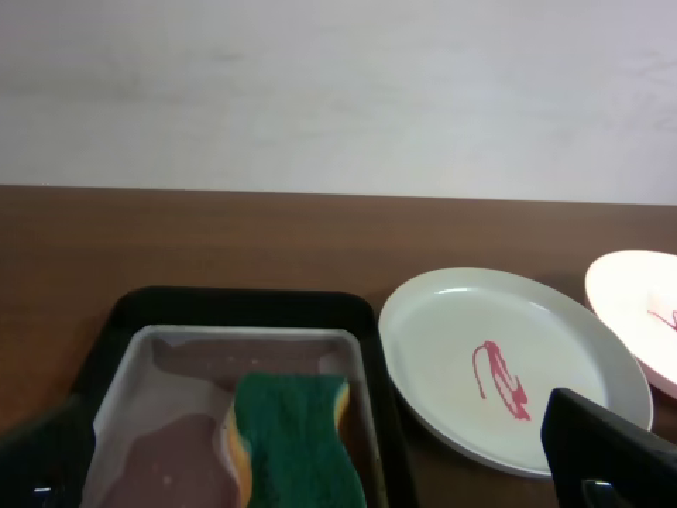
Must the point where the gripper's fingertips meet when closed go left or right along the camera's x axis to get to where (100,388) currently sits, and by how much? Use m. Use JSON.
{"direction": "left", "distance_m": 0.149}

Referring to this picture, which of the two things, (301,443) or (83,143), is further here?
(83,143)

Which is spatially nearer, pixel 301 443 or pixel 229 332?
pixel 301 443

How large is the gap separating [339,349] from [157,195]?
0.35m

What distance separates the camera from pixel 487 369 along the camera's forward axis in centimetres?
34.2

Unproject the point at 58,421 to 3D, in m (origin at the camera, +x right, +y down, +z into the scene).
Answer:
(-0.052, 0.031, 0.082)

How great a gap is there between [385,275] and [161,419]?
0.26 m

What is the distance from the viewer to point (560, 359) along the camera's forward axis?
35.6 centimetres

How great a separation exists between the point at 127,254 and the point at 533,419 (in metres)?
0.39

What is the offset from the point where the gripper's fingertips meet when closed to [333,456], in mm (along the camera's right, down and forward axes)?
(2, 75, 150)

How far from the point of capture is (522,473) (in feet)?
0.86

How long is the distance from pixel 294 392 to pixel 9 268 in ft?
1.03

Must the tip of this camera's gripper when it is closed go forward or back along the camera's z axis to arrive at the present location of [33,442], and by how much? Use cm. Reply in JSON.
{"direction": "back", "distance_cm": 2.0}

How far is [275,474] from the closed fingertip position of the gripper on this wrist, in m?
0.16

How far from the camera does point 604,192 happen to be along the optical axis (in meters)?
0.69

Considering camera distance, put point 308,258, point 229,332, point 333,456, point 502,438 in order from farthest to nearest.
point 308,258 → point 229,332 → point 502,438 → point 333,456

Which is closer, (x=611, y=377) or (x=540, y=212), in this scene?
(x=611, y=377)

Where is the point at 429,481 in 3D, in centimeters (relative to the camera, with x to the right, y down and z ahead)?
(5.3, 13.4, 26.9)

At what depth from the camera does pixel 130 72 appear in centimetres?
52.2

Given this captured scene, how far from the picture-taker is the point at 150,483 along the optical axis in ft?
0.80

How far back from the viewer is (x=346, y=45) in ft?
1.77

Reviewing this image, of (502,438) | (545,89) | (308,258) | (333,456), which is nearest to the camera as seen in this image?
(333,456)

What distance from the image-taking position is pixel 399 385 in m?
0.30

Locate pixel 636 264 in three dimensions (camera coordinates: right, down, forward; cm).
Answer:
(28.8, 1.0, 45.0)

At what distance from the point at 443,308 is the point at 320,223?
215 mm

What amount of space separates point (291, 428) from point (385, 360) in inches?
3.23

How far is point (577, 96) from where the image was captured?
61.0 cm
